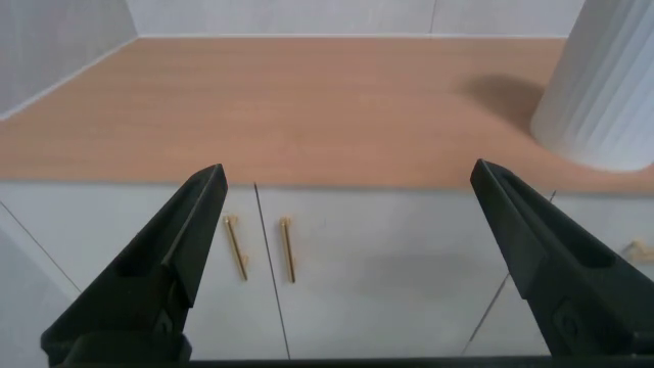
### What's nearer the camera in this picture, the spot at 282,29 or the spot at 97,85?
Closer: the spot at 97,85

### Tell me the distance from the viewpoint to the spot at 4,226.
About 54.9 centimeters from the camera.

### Estimate the distance that separates the spot at 4,226 and the spot at 278,186.
They're about 49.4 centimeters apart.

### If I'm looking through this camera, how far away is the spot at 54,118?
The camera is 54.3 centimeters from the spot at 54,118.

